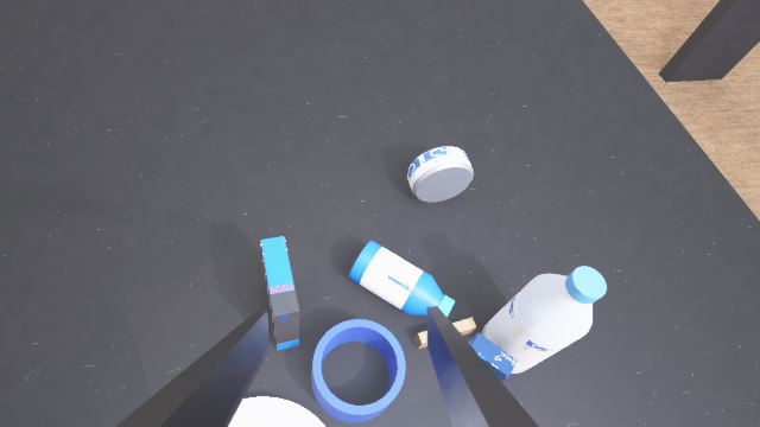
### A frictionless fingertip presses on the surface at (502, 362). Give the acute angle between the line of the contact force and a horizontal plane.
89°

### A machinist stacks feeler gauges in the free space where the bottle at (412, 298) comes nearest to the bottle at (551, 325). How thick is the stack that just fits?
0.05 meters

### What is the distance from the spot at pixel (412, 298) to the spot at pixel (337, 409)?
0.14 meters

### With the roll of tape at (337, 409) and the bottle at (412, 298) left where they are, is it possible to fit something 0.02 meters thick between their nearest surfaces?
yes

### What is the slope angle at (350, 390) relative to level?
0°

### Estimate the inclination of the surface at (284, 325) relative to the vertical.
0°

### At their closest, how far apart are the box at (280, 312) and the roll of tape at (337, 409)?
0.02 meters

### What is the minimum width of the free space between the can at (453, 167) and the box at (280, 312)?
0.20 meters

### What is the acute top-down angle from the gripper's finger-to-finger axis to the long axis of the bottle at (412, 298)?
32°

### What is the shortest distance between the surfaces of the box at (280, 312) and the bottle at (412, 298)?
0.07 meters

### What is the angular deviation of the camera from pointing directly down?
35°

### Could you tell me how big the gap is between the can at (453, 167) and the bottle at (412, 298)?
0.10 meters

